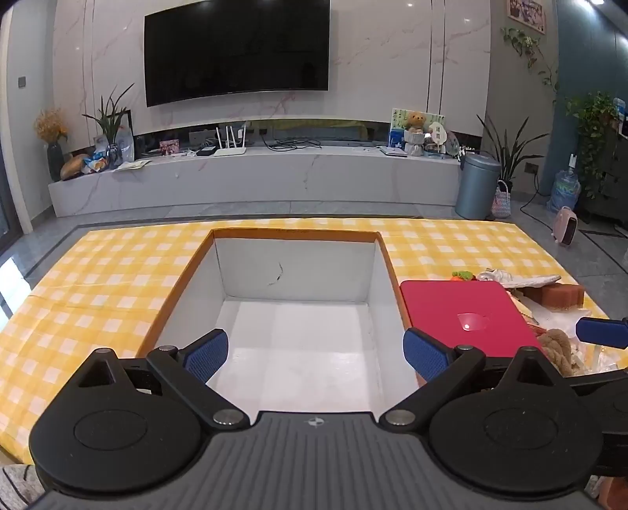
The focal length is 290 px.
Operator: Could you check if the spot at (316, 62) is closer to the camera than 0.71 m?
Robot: No
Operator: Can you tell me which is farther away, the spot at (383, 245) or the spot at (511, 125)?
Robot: The spot at (511, 125)
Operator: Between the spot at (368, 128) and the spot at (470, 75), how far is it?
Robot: Approx. 0.86 m
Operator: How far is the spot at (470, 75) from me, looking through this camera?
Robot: Approx. 1.51 m
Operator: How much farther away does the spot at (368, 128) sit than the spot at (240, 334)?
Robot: Approx. 1.42 m
